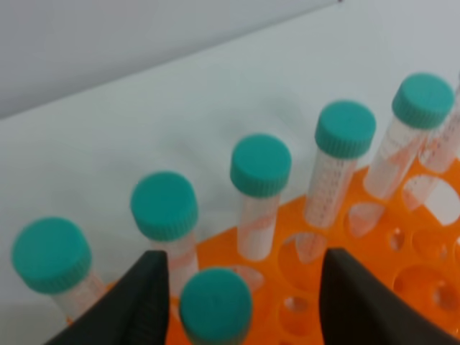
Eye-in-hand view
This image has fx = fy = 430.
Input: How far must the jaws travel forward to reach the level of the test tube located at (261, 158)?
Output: approx. 46 mm
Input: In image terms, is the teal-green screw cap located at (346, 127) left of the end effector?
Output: no
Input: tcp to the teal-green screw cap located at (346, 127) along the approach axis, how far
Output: approx. 56 mm
